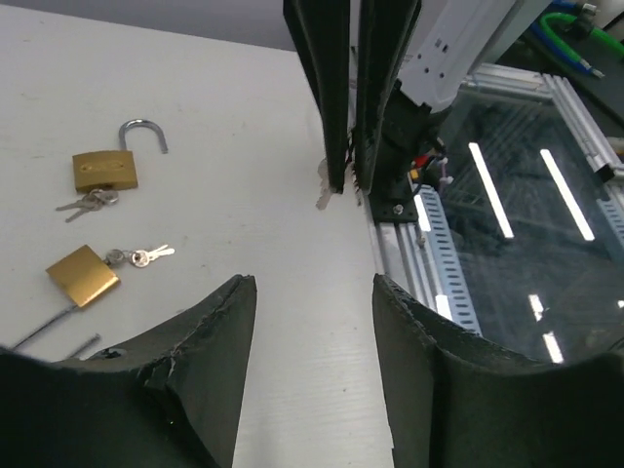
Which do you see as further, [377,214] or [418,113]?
[377,214]

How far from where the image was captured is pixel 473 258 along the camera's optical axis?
21.31 inches

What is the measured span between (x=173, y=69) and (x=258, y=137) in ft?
0.601

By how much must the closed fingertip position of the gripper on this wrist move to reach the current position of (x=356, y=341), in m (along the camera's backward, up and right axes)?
(-0.284, -0.100, 0.050)

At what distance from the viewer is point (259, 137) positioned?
559mm

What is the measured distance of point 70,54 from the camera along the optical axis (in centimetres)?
55.6

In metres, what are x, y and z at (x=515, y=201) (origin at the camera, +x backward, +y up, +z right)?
(-0.627, 0.060, 0.335)

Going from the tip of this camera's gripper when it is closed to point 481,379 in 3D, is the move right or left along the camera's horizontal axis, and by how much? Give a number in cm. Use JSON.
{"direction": "right", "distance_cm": 2.3}

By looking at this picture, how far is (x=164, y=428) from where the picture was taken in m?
0.063

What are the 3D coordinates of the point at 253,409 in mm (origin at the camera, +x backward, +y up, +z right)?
(-373, -168, -58)

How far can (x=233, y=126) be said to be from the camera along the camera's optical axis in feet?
1.832

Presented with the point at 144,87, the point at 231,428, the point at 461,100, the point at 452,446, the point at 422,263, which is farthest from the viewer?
the point at 461,100

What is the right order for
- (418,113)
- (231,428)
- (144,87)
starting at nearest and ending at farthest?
1. (231,428)
2. (418,113)
3. (144,87)

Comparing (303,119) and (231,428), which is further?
(303,119)

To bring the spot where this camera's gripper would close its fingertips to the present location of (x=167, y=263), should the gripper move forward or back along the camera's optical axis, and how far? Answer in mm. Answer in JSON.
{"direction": "forward", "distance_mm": 279}

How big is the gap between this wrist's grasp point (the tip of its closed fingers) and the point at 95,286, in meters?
0.321

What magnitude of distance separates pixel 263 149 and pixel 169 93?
168 millimetres

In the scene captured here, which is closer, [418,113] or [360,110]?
[360,110]

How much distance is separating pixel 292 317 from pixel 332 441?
5.18 inches

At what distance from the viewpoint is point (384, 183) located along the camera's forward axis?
0.554 meters

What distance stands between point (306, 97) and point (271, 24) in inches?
6.99

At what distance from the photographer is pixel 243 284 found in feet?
0.419

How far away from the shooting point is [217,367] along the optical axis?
0.094m

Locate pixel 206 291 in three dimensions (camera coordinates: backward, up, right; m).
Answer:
(-0.422, -0.059, -0.117)

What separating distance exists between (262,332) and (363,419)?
13.7 centimetres

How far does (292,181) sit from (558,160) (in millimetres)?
532

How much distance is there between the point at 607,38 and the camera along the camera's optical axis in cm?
109.4
